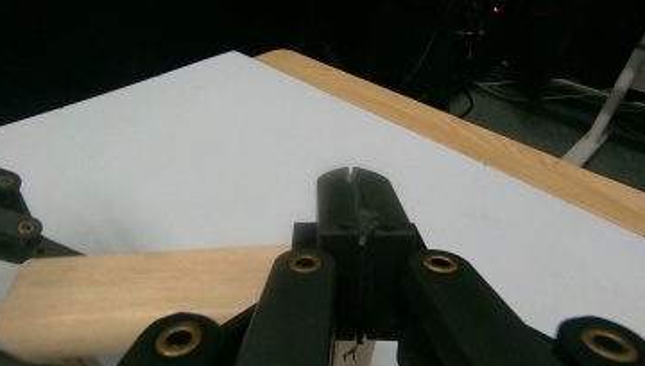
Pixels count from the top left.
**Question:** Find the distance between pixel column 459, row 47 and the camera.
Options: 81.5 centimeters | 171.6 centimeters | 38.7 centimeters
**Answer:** 171.6 centimeters

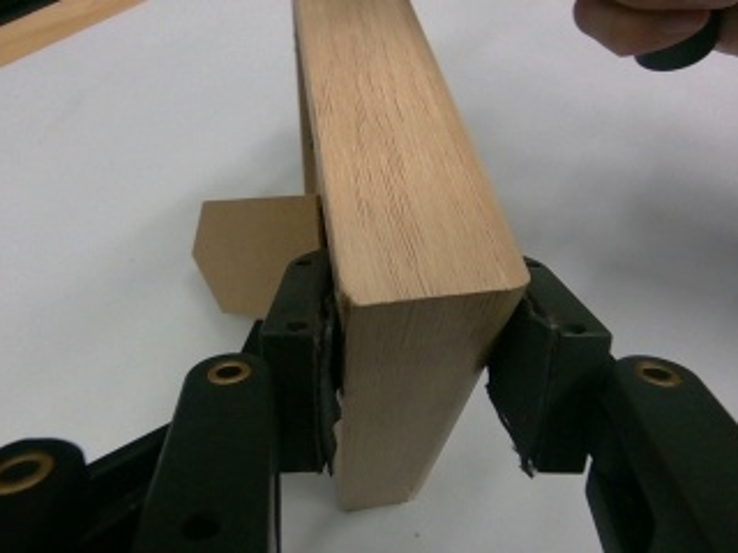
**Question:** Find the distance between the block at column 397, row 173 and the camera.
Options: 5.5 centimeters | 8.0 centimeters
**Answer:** 8.0 centimeters

